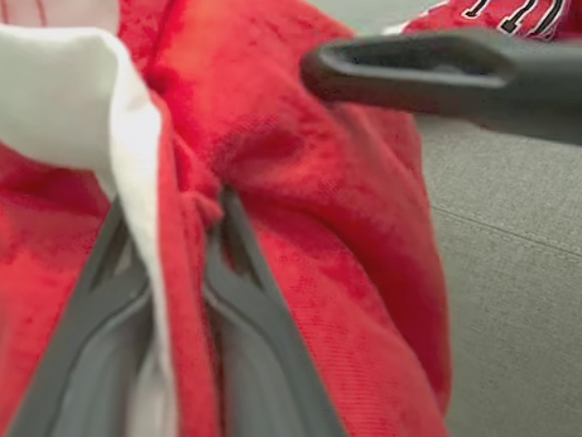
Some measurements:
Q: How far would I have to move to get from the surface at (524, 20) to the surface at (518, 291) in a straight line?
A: 18.8 centimetres
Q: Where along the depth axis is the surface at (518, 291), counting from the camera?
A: 42.9 centimetres
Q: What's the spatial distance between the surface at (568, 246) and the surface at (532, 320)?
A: 5.0 centimetres
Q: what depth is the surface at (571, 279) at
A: 41.5 centimetres
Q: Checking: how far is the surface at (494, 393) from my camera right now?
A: 46.2 centimetres
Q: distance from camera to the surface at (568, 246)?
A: 41.9 centimetres
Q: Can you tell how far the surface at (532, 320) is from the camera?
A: 42.7 centimetres
